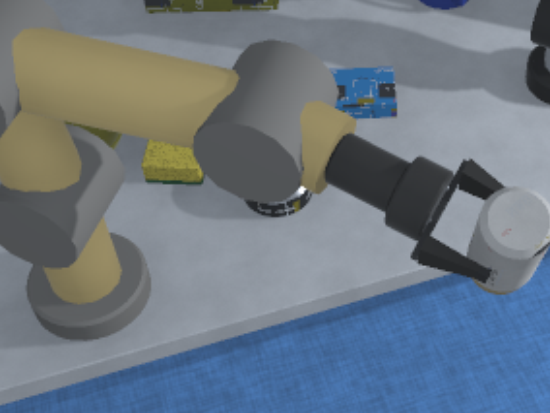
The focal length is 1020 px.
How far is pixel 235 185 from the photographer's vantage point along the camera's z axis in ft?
3.04

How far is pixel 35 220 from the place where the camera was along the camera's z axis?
100.5 centimetres

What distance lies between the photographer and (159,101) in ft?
2.94

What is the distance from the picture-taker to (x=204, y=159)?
914 mm

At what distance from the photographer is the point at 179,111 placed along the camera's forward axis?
2.937 ft

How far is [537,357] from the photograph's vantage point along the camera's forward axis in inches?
73.68

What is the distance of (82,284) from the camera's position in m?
1.12

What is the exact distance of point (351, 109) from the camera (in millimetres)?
1325
